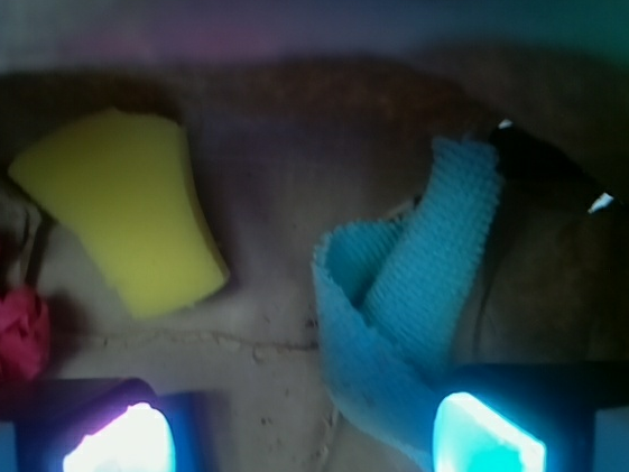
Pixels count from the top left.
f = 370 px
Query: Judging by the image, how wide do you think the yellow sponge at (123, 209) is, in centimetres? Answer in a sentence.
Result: In reality, the yellow sponge at (123, 209) is 3.7 cm wide.
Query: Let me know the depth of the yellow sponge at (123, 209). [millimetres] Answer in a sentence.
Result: The estimated depth of the yellow sponge at (123, 209) from the camera is 94 mm.
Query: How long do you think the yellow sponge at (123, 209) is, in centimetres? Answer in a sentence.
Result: In the real world, the longest dimension of the yellow sponge at (123, 209) is about 5.7 cm.
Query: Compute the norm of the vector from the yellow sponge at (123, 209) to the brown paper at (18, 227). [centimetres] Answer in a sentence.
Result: Measured point to point, the yellow sponge at (123, 209) and the brown paper at (18, 227) are 4.2 cm apart.
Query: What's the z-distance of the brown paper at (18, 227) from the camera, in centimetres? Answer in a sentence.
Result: In this image, the depth of the brown paper at (18, 227) is roughly 10.8 cm.
